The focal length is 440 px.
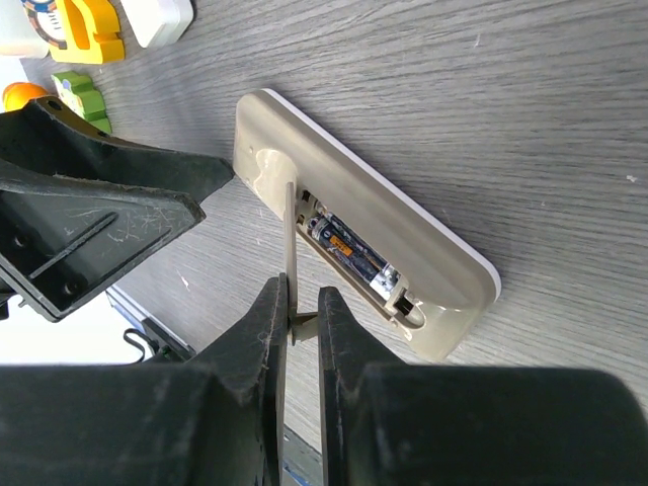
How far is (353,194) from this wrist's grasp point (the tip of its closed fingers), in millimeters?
40

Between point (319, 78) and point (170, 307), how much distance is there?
14.64 inches

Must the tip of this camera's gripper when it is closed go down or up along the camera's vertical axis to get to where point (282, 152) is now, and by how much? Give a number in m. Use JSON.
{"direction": "up", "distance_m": 0.053}

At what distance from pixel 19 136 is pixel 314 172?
0.579 ft

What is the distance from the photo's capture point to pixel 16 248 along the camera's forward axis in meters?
0.19

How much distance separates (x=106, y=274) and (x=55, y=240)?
2.8 centimetres

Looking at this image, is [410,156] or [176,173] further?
[176,173]

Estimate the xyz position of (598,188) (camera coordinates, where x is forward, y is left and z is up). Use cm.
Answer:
(11.4, -7.1, 1.4)

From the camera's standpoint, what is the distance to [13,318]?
661mm

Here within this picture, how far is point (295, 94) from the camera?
185mm

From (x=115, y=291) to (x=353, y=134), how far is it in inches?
24.37

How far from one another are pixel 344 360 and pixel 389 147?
3.86 inches

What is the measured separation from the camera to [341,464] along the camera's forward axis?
0.206 ft

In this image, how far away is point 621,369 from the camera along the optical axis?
129 mm

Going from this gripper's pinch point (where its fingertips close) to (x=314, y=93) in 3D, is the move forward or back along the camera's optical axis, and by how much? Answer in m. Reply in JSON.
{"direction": "forward", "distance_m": 0.028}

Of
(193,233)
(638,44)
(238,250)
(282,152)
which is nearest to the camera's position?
(638,44)

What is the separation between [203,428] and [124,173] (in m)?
0.24

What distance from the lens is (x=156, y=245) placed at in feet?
0.65

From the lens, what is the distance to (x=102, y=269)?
0.21 metres

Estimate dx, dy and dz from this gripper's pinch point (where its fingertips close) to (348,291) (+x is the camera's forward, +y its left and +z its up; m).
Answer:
(0.064, -0.019, -0.006)

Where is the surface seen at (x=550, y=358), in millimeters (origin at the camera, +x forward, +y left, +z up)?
(146, -75, -38)

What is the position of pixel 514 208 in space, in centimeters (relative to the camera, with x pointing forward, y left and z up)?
(13.4, -5.8, 1.1)

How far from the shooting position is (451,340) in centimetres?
14.9

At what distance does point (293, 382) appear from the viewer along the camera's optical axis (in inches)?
12.19

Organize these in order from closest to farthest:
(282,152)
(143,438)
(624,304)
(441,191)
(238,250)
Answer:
1. (143,438)
2. (624,304)
3. (441,191)
4. (282,152)
5. (238,250)

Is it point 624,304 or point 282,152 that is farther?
point 282,152

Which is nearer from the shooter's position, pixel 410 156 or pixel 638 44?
pixel 638 44
